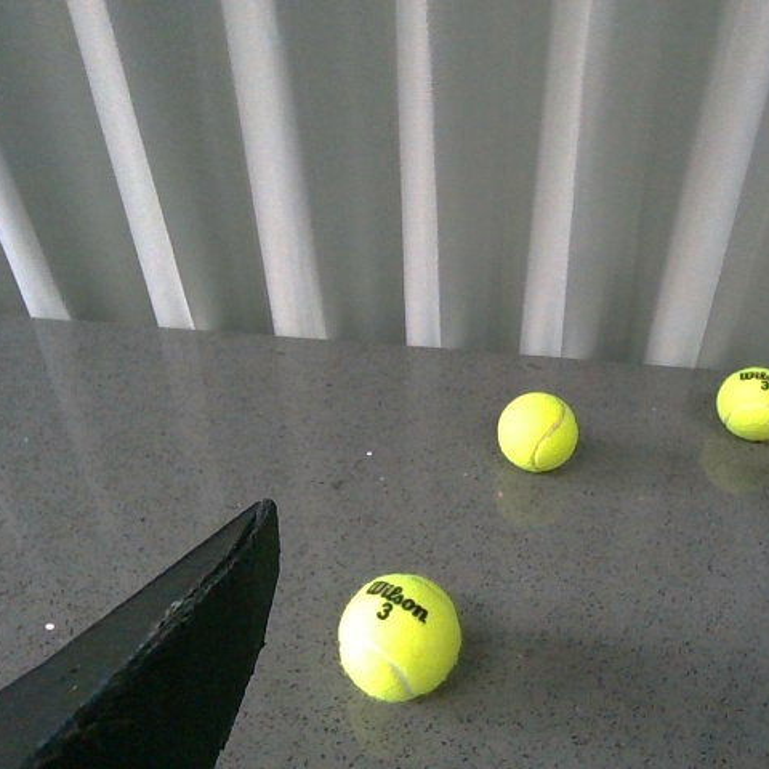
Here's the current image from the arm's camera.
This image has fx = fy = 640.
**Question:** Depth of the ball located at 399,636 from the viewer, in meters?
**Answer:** That's 0.330m.

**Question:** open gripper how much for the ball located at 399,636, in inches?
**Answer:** About 2.6in, judging by the image.

